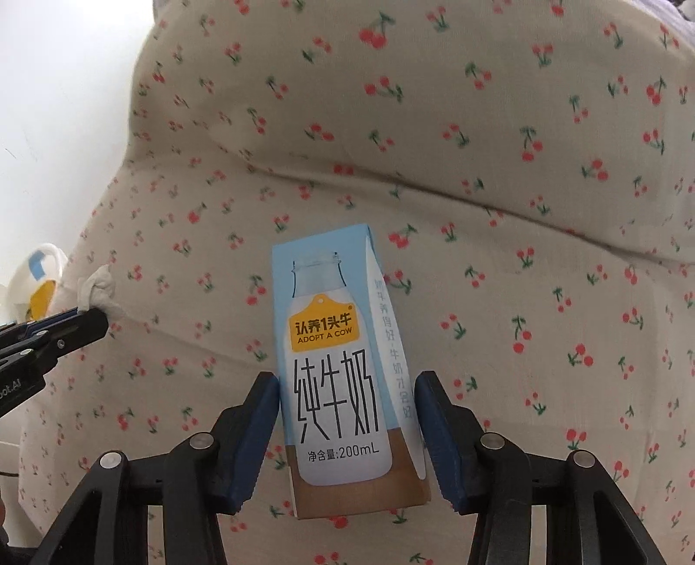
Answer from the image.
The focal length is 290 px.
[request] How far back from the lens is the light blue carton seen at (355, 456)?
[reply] 0.090 metres
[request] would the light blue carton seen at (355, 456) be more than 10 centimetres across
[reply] No
